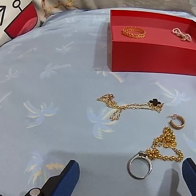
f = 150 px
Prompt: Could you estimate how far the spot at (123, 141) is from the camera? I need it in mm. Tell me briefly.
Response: Roughly 135 millimeters.

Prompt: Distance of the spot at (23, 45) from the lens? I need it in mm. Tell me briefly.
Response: Estimated at 348 millimeters.

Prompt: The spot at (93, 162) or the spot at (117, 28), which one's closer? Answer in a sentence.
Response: The spot at (93, 162) is nearer.

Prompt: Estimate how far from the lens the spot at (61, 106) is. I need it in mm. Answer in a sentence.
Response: It's 174 millimeters away.

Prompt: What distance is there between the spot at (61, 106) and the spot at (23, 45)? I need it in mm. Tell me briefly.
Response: roughly 278 millimeters

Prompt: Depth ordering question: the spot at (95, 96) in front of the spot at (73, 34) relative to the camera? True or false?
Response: True.

